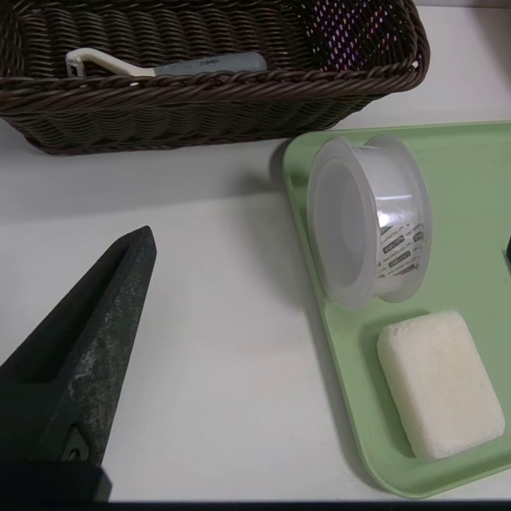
**Question:** Any idea how wide the white block seen at (451, 412) is? I need it in cm.
**Answer:** 6.2cm

**Question:** Distance of the white block seen at (451, 412) relative to the tray seen at (501, 167)? I need it in cm.
**Answer:** 23.5cm

**Question:** How much distance separates the camera from the white block seen at (451, 412)? I need it in cm.
**Answer:** 27.9cm

**Question:** Could you estimate how far the tray seen at (501, 167) is from the camera? I need it in cm.
**Answer:** 40.8cm

